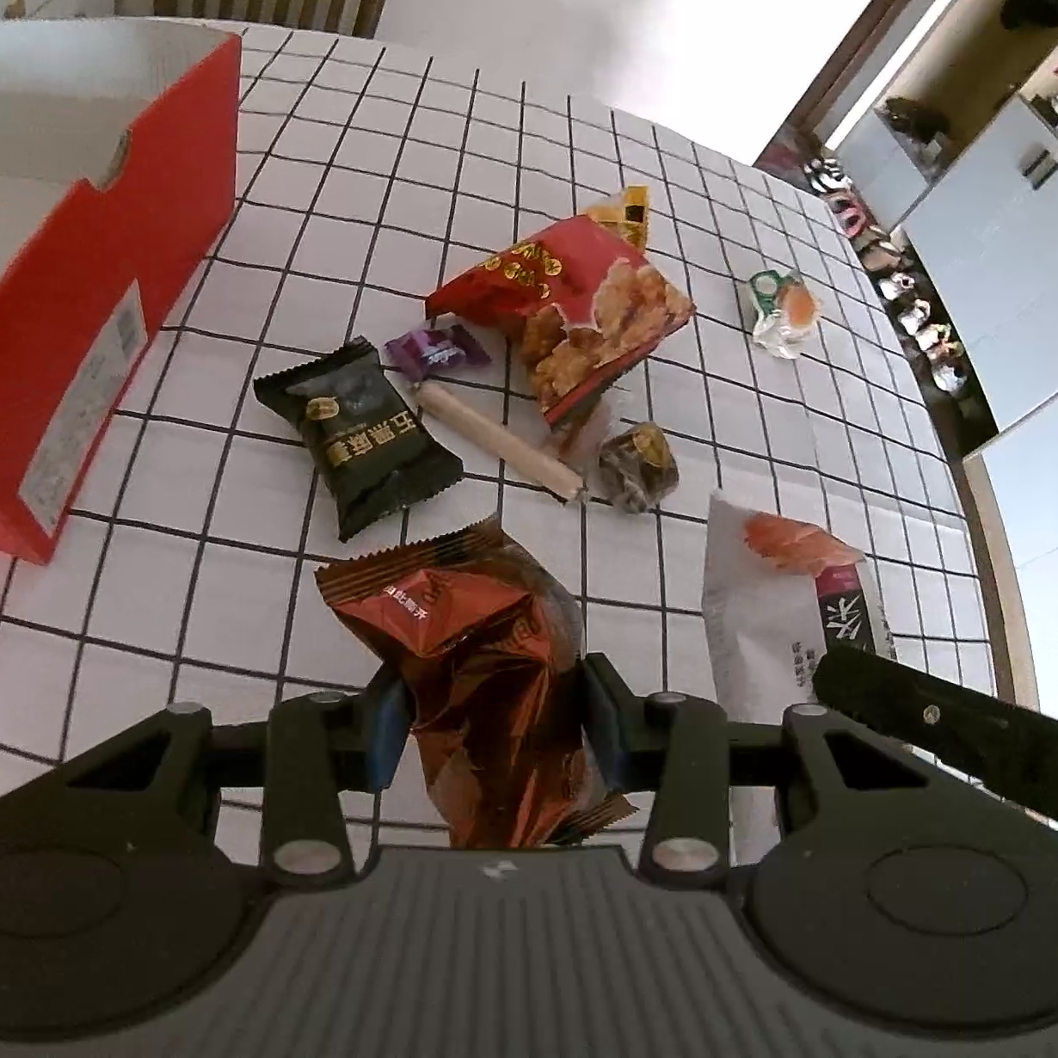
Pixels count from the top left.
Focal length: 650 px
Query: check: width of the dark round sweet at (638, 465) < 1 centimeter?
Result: no
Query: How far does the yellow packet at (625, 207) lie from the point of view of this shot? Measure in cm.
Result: The depth is 31.2 centimeters.
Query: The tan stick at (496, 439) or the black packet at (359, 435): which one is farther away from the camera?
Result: The tan stick lies farther out.
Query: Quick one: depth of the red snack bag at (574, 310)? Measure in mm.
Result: The camera is 247 millimeters from the red snack bag at (574, 310).
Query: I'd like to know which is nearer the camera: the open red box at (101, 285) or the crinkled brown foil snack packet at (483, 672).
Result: The crinkled brown foil snack packet is closest.
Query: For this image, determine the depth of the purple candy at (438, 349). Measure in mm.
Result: Depth: 271 millimeters.
